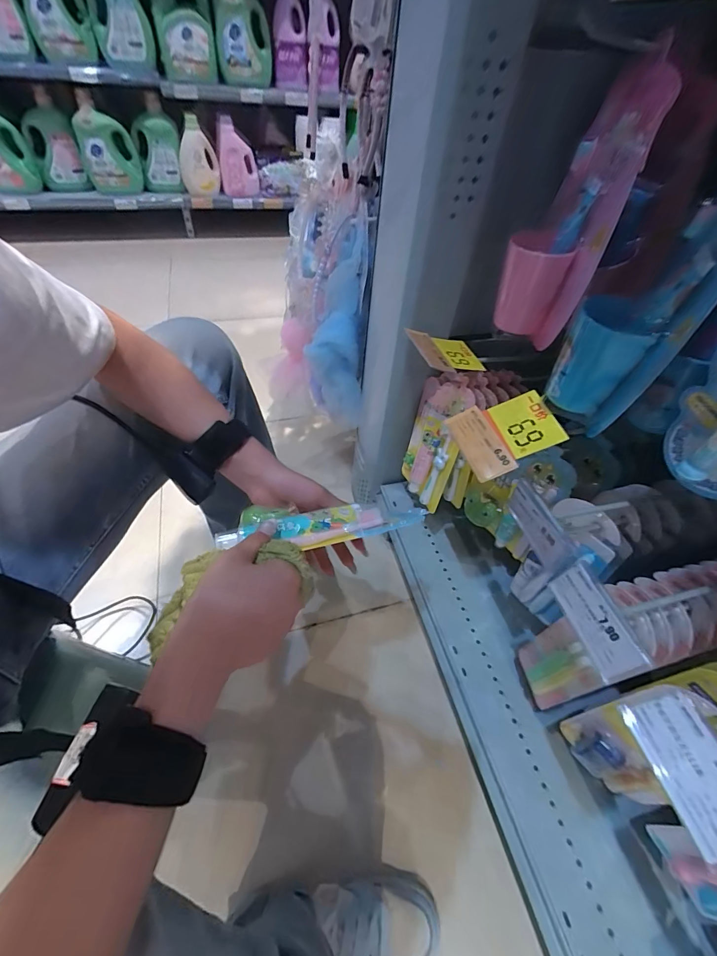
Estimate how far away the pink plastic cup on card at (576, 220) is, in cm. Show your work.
Edges: (659, 53), (517, 335)
True size ≈ 31.1 cm
Size in the image = √((659 - 517)² + (335 - 53)²) = 316 px
Focal length ≈ 390 px
Depth = focal length × true size / size in the image = 390 × 31.1 / 316 = 38.4 cm
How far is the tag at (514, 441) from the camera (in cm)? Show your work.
Edges: (463, 455), (548, 408)
True size ≈ 9.9 cm
Size in the image = √((548 - 463)² + (455 - 408)²) = 97 px
Depth = focal length × true size / size in the image = 390 × 9.9 / 97 = 39.8 cm
